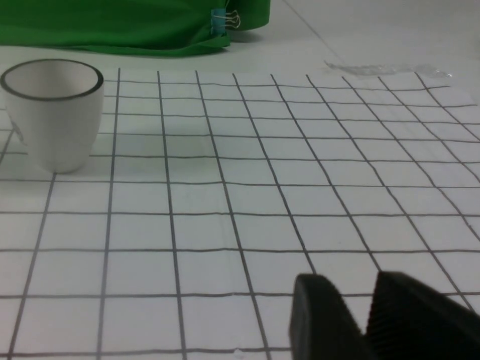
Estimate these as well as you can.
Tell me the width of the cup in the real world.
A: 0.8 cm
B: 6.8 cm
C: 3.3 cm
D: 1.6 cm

B

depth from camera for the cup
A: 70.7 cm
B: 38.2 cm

B

